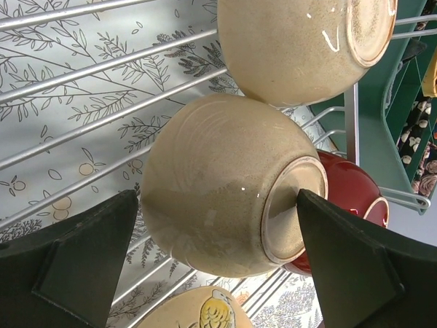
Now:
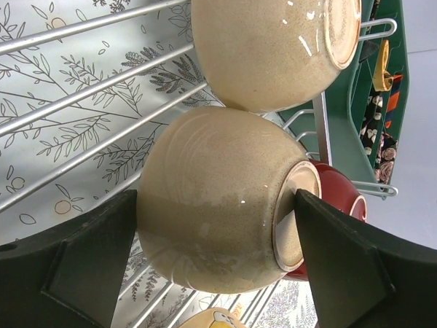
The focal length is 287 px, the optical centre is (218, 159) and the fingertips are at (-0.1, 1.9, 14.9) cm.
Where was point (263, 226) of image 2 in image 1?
[253, 214]
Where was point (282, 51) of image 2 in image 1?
[300, 42]
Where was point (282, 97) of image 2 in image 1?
[301, 90]
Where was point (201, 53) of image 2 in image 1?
[223, 40]
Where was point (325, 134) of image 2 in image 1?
[355, 134]
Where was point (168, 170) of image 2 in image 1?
[175, 151]
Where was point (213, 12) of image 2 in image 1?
out of view
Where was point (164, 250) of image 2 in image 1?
[165, 226]
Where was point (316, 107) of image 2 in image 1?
[347, 105]
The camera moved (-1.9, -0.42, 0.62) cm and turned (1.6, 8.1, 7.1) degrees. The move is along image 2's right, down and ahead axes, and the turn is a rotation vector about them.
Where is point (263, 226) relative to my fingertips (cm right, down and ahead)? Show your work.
Same point in image 1: (253, 214)
Lens distortion: small
With the camera's turn undone = (253, 214) rotated by (-1.6, -8.1, -7.1) degrees = (219, 220)
Parallax in x = 219 - 263 = -44 px
Pixels from centre = 219 - 218 = 1 px
Depth = (focal length * move right - pixels from centre * move ahead) / parallax = (287 * (-1.9) - 1 * 0.62) / (-44) = (-545.3 - 0.62) / (-44) = -545.92 / (-44) = 12.4 cm
Right of the camera = (x - centre x) * depth / focal length = (263 - 218) * 12.4 / 287 = 1.9 cm
Down from the camera = (y - centre y) * depth / focal length = (226 - 159) * 12.4 / 287 = 2.9 cm
From the fingertips = (right, down, depth) - fingertips = (1.9, 2.9, 12.4) - (-0.1, 1.9, 14.9) = (2.0, 1.0, -2.5) cm
Would the fingertips close on that exact spot? maybe
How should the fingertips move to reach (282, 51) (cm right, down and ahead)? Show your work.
Same point in image 1: (300, 42)
Lens distortion: small
With the camera's turn undone = (300, 42) rotated by (-1.6, -8.1, -7.1) degrees = (243, 48)
Parallax in x = 243 - 282 = -39 px
Pixels from centre = 243 - 218 = 25 px
Depth = (focal length * move right - pixels from centre * move ahead) / parallax = (287 * (-1.9) - 25 * 0.62) / (-39) = (-545.3 - 15.5) / (-39) = -560.8 / (-39) = 14.4 cm
Right of the camera = (x - centre x) * depth / focal length = (282 - 218) * 14.4 / 287 = 3.2 cm
Down from the camera = (y - centre y) * depth / focal length = (51 - 159) * 14.4 / 287 = -5.4 cm
From the fingertips = (right, down, depth) - fingertips = (3.2, -5.4, 14.4) - (-0.1, 1.9, 14.9) = (3.3, -7.3, -0.5) cm
Would the fingertips close on that exact spot? no
